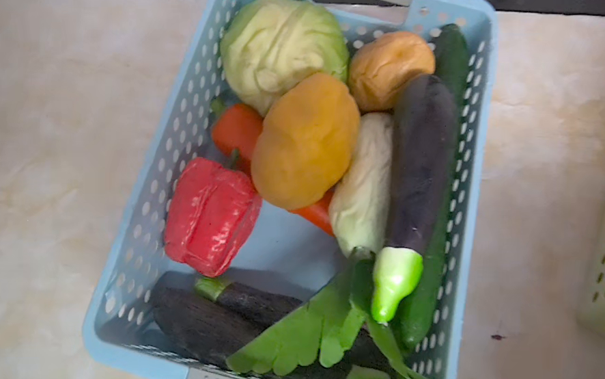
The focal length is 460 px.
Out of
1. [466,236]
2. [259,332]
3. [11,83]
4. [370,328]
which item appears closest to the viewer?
[370,328]

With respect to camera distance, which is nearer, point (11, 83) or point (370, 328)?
point (370, 328)

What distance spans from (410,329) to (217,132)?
198mm

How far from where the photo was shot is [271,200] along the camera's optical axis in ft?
1.023

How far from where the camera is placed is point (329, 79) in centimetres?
30.2

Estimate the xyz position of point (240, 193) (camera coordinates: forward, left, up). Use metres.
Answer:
(0.316, 0.042, -0.003)

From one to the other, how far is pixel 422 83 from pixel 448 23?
0.084m

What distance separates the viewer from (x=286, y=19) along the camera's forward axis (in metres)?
0.329

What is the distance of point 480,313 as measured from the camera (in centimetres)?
34.3

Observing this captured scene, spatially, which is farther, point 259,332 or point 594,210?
point 594,210

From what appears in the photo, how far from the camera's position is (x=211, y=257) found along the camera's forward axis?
1.016ft

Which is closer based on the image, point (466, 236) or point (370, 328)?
point (370, 328)

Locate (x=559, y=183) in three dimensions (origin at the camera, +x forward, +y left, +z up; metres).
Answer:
(0.384, -0.218, 0.004)

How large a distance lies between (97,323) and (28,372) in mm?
111

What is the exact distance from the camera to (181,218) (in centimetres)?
31.2

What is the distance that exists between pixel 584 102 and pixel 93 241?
0.438 metres

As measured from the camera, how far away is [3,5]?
17.28 inches

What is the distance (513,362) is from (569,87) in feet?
0.796

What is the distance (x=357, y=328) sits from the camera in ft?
0.843

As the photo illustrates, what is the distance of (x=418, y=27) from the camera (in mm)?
371

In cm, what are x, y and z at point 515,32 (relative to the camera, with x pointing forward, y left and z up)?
(44.2, -20.5, 13.9)

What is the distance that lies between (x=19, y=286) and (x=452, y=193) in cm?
32.5

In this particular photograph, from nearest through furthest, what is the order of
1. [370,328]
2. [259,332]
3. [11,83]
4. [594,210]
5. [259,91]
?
[370,328] → [259,332] → [259,91] → [594,210] → [11,83]
